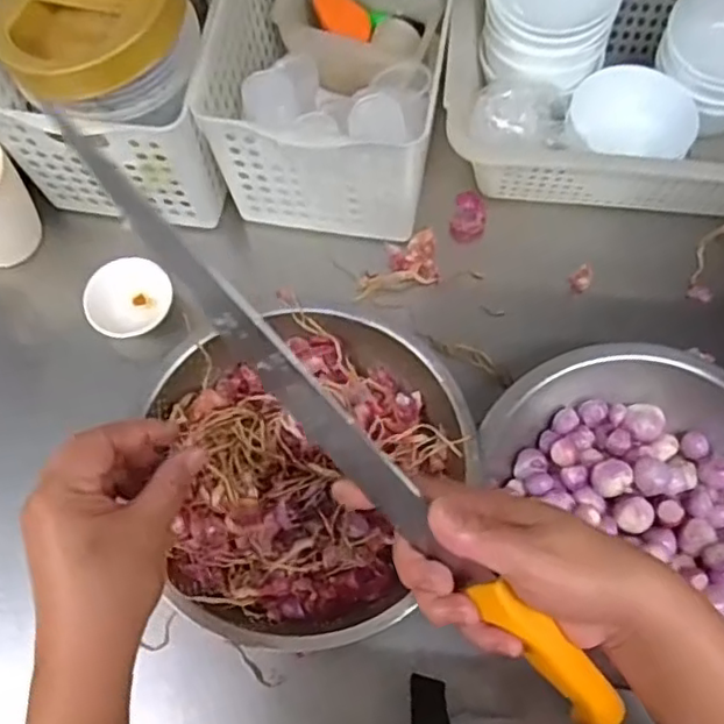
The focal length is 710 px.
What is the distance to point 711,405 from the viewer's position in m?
0.555

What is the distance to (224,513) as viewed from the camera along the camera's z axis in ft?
1.638

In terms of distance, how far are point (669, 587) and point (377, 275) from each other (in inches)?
15.64

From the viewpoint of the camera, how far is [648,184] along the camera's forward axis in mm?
636

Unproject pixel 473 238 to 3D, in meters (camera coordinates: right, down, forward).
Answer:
(0.104, -0.109, 0.678)

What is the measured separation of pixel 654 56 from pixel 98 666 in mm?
692

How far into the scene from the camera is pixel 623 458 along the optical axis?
1.781 ft

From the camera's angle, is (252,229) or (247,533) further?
(252,229)

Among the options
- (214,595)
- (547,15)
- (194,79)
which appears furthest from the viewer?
(547,15)

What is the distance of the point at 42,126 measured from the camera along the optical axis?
59.7 cm

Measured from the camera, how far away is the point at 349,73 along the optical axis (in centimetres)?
68.5

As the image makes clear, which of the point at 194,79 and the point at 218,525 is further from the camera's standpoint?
the point at 194,79

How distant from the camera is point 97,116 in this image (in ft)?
1.836

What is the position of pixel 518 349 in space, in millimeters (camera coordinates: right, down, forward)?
(154, -8, 700)

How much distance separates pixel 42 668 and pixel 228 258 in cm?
46.9

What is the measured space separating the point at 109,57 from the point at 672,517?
1.724 feet

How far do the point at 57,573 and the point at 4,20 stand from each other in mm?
438

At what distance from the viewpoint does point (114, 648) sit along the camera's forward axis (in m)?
0.335

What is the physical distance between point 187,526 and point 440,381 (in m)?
0.209

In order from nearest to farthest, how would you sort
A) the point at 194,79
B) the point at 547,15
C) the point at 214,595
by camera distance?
1. the point at 214,595
2. the point at 194,79
3. the point at 547,15

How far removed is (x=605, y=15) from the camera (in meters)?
0.637

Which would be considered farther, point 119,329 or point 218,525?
point 119,329

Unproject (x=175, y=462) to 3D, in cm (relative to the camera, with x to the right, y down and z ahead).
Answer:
(-10.4, 5.8, 39.3)
